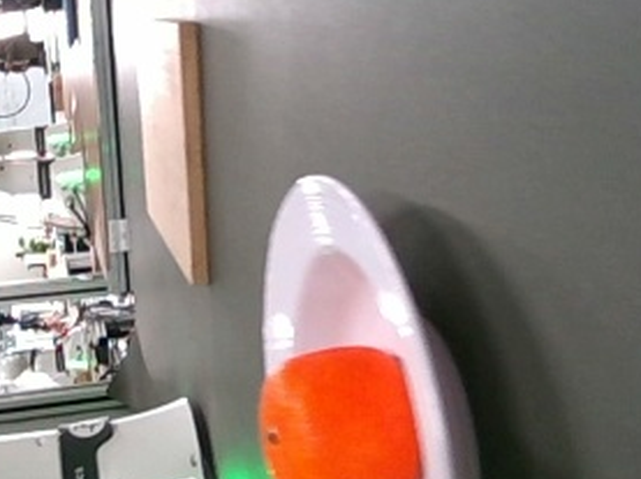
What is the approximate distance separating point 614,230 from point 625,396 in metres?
0.04

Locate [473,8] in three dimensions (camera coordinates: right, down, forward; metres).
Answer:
(0.048, -0.074, 0.289)

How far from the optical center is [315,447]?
33.9 cm

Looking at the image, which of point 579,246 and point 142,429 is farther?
point 142,429

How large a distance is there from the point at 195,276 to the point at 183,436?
0.19 meters

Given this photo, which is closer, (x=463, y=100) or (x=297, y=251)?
(x=463, y=100)

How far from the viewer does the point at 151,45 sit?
93.3cm

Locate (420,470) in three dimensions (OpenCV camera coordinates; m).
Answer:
(0.038, 0.089, 0.353)

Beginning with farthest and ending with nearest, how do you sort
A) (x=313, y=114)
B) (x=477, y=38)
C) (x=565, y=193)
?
(x=313, y=114) → (x=477, y=38) → (x=565, y=193)

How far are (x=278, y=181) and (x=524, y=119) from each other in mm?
294

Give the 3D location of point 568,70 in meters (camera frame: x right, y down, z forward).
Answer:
(0.065, -0.045, 0.243)

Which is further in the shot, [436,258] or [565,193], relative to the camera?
[436,258]

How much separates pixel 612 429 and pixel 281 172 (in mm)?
328

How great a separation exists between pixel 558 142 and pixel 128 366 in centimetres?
144.2

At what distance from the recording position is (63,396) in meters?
1.56

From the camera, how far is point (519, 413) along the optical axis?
285mm

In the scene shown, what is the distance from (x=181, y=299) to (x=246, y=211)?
36.4cm

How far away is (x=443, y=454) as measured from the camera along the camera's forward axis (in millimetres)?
262

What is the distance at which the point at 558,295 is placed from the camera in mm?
258

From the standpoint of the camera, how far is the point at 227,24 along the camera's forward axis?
63.3 cm

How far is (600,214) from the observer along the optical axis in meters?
0.23

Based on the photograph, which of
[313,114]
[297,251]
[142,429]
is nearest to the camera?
[297,251]

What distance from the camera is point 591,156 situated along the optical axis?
0.777ft
